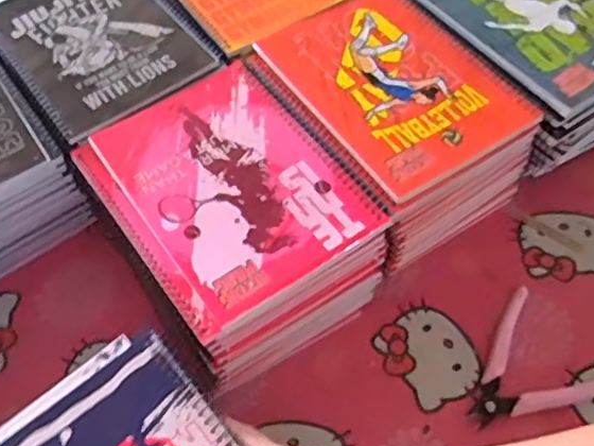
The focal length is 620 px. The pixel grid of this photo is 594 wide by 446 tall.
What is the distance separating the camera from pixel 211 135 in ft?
1.64

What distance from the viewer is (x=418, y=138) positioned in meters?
0.51

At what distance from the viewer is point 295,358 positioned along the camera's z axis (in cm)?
52.5

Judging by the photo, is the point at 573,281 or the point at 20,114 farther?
the point at 573,281

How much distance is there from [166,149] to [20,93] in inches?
5.71

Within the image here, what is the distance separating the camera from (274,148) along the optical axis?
496 mm

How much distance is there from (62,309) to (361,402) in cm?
26.6

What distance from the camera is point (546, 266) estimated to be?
1.926ft

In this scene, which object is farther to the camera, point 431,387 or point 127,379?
point 431,387

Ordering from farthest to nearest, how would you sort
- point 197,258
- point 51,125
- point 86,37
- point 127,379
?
point 86,37 → point 51,125 → point 197,258 → point 127,379

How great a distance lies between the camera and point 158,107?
515 mm

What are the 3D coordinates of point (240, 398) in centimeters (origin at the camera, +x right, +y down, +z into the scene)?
(-4.8, 14.5, 51.6)

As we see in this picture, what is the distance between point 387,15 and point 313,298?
282 millimetres

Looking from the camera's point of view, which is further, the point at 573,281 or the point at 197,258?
the point at 573,281

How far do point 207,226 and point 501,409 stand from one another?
27.1 centimetres

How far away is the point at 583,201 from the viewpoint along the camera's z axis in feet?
2.05

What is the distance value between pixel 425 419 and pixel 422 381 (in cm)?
3.0

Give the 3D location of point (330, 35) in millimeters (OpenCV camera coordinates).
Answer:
(28, -168, 565)

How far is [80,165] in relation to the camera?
0.49 meters

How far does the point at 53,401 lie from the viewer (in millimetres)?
385

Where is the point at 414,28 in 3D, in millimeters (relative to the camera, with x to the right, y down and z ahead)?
(103, -175, 577)

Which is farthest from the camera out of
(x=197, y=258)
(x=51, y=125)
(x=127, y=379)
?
(x=51, y=125)

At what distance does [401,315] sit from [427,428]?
0.307 feet
